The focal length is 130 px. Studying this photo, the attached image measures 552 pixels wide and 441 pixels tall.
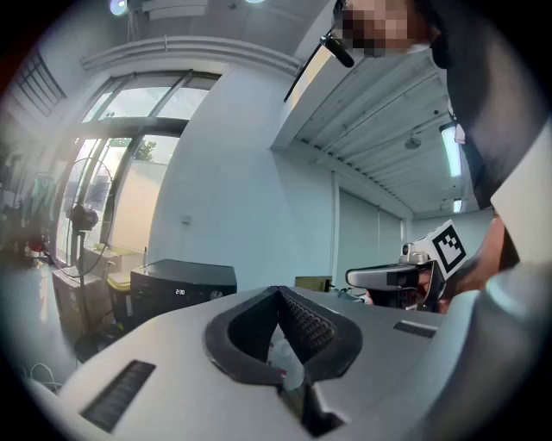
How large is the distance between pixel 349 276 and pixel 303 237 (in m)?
1.566

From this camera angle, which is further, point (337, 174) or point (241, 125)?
point (337, 174)

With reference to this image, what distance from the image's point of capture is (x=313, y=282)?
1.647 meters

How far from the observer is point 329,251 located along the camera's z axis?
189.2cm

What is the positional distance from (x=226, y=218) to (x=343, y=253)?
2.077m

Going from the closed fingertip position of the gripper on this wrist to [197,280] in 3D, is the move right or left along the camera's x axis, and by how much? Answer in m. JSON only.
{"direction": "left", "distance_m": 0.435}

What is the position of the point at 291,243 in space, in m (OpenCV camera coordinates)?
(0.206, 0.280, 1.659)

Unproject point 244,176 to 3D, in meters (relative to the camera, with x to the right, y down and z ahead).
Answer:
(-0.387, -0.564, 1.523)

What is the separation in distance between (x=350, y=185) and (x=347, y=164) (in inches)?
17.91

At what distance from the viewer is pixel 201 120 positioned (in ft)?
4.506

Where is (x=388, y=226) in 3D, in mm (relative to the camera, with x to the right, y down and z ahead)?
(3260, 148, 3077)

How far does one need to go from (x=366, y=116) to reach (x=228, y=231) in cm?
217.8

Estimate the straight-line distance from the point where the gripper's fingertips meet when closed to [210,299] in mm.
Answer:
672

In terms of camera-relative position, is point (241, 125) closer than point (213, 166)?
No

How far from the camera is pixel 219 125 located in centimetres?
146.5

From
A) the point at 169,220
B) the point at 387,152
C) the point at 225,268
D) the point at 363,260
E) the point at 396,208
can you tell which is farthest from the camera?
the point at 396,208

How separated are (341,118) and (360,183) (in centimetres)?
141.7

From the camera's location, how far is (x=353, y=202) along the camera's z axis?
8.270 feet

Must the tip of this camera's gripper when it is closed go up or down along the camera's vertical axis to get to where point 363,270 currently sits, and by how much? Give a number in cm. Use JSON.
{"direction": "down", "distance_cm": 2.5}

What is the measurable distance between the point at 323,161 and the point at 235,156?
54.09 inches

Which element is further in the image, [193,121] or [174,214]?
[193,121]

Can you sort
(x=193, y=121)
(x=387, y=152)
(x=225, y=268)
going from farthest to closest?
(x=387, y=152)
(x=193, y=121)
(x=225, y=268)

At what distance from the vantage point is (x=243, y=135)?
1580 millimetres

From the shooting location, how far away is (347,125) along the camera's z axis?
140.2 cm

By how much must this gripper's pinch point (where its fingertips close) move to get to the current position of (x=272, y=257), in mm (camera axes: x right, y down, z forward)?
(-55, 384, 1423)

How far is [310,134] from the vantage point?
1.709 meters

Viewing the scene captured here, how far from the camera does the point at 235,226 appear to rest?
1.414 m
